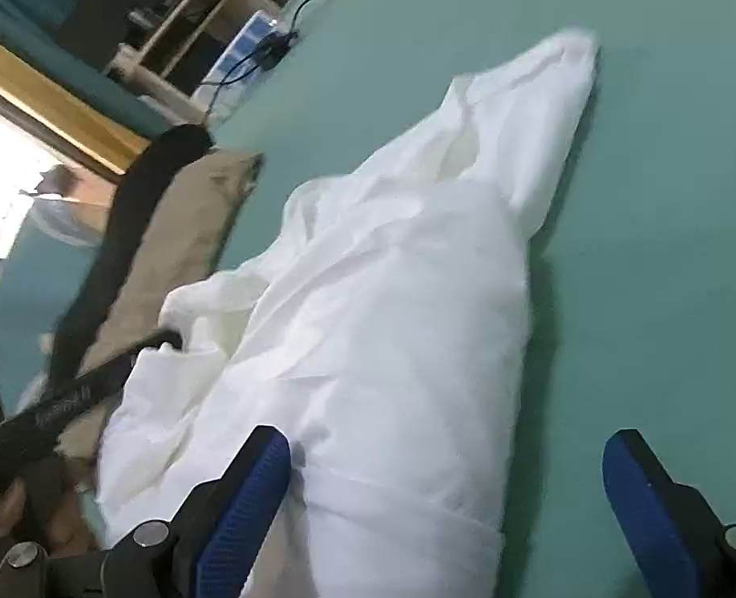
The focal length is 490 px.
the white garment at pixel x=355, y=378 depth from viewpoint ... 125 mm
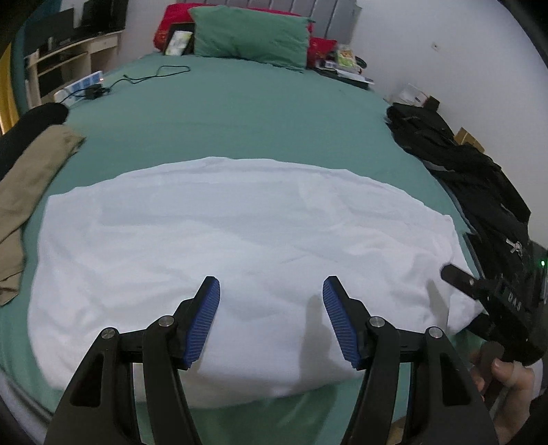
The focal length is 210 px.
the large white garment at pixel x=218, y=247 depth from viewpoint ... 178 mm
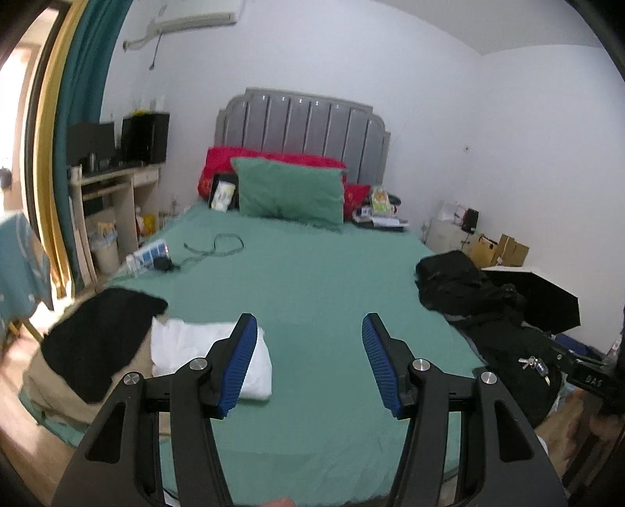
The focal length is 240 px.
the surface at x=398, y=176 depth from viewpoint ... 2055 mm
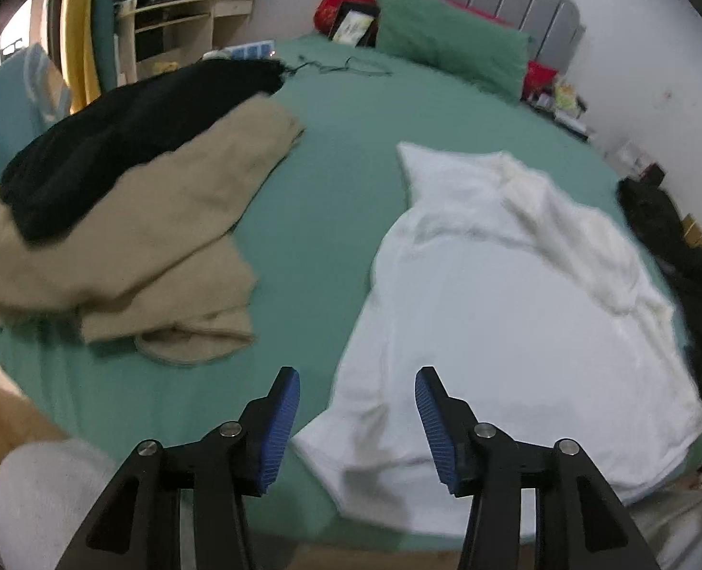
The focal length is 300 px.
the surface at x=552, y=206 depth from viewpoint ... 290 mm
